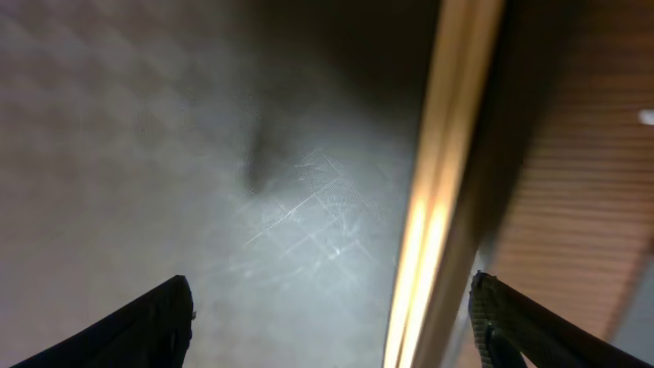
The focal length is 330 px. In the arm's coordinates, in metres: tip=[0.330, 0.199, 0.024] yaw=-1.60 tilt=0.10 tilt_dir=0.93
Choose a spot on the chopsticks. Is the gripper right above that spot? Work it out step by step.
Chopsticks: pixel (441, 194)
Going straight down, the gripper lands at: (331, 240)
Gap right in the image ≈ 0.037 m
Gap up in the image ≈ 0.023 m
Image right, in the arm's axes = (cos(yaw), sin(yaw)) = (cos(-1.60), sin(-1.60)) = (-0.029, -1.000)
Image up, in the arm's axes = (-sin(yaw), cos(yaw)) = (1.000, -0.029)
Move = gap right × image right + gap up × image up = 0.037 × (-0.029, -1.000) + 0.023 × (1.000, -0.029) = (0.022, -0.038) m
Goal = tip + move = (0.330, 0.199) + (0.022, -0.038) = (0.352, 0.161) m
Distance to move = √(0.022² + (-0.038)²) = 0.044 m
Lined up (within 0.02 m)? 0.044 ≥ 0.02, so no
